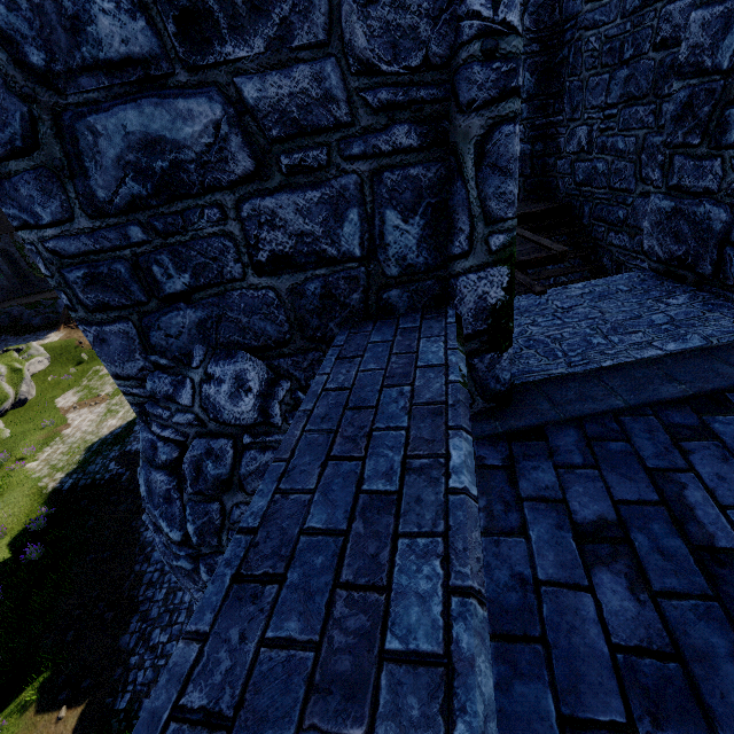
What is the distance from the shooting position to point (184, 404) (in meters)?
2.99

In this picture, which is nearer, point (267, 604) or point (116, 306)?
point (267, 604)

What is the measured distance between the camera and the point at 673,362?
339cm

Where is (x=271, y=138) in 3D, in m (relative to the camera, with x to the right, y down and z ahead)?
(-0.61, -1.45, 2.33)

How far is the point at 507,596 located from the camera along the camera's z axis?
2041mm

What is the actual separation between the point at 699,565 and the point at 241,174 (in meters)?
3.55

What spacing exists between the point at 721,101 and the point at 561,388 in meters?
3.44

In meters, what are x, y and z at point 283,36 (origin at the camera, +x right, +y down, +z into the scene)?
(-0.47, -1.88, 2.09)

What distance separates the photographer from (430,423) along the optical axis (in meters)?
1.84

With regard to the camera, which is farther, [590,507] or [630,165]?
[630,165]

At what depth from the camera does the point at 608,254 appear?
8.16 m

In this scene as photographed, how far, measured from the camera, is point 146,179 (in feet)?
7.82

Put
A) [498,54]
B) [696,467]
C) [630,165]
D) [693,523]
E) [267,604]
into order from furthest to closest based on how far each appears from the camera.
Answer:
1. [630,165]
2. [696,467]
3. [693,523]
4. [498,54]
5. [267,604]

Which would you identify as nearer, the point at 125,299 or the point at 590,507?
the point at 590,507

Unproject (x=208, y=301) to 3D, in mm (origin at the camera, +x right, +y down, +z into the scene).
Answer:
(-1224, -508, 2828)

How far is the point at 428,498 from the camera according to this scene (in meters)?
1.47

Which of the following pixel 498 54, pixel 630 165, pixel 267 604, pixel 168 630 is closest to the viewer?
pixel 267 604

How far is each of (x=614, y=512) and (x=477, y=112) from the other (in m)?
2.62

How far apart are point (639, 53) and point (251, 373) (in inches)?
339

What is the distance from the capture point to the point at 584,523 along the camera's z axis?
233cm

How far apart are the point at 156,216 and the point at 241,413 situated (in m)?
1.56

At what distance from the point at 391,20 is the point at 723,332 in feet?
13.2

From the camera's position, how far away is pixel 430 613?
1.12 m
